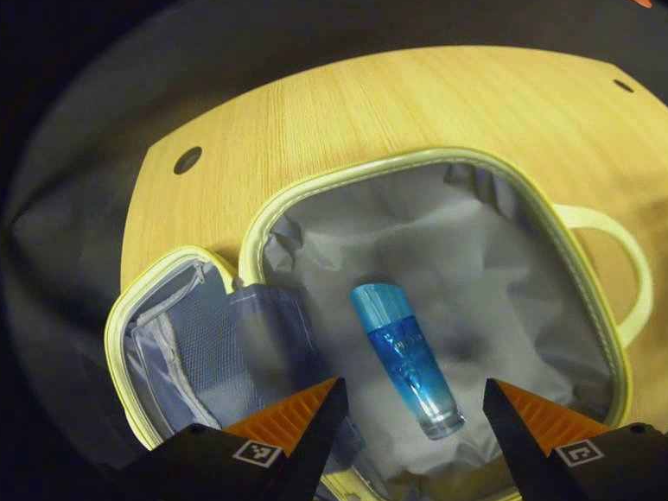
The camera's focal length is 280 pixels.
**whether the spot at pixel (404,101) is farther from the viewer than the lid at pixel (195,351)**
Yes

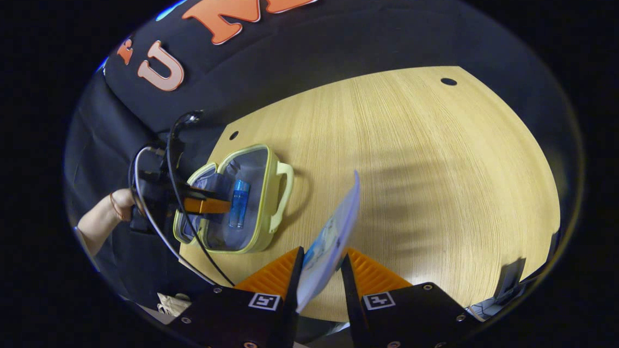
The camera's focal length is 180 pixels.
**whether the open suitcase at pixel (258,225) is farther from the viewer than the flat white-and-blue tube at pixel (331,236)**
Yes

